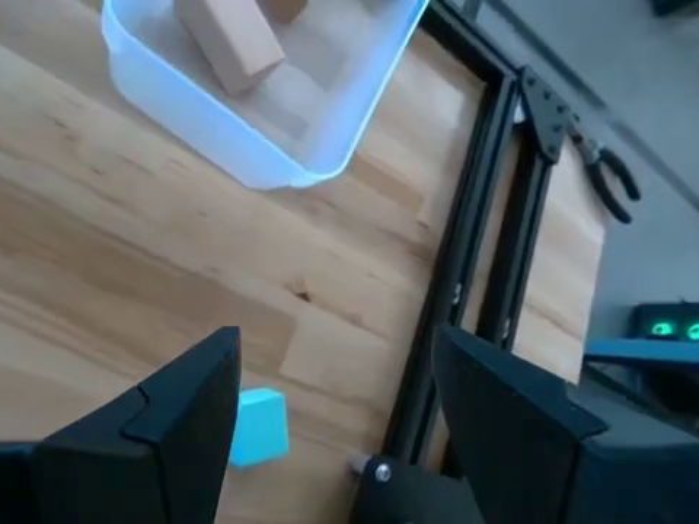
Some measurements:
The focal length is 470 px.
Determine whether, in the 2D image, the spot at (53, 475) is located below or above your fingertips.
below
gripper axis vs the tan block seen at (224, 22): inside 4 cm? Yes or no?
no
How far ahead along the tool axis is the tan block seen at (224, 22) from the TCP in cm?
17.6 cm
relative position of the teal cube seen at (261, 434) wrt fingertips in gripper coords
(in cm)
left: 2.9 cm; down: 10.7 cm; forward: 9.4 cm
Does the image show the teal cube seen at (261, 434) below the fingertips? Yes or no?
yes
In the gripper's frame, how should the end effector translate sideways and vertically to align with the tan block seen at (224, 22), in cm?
left: 4.9 cm; up: 8.7 cm
